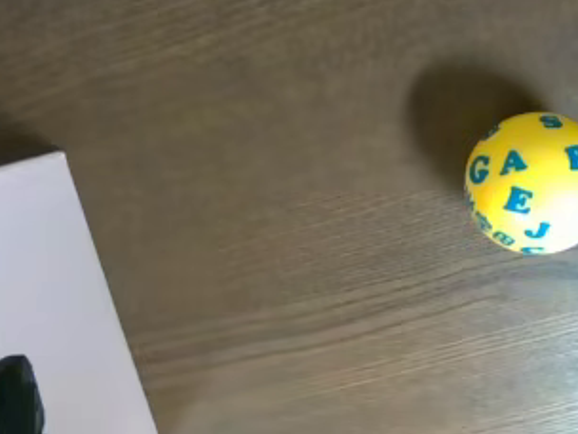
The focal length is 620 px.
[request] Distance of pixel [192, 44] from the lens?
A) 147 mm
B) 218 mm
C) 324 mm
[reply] C
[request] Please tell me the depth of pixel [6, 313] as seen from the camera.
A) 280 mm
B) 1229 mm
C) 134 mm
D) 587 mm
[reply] A
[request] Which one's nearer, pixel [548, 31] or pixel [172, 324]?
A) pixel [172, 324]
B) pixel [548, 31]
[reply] B
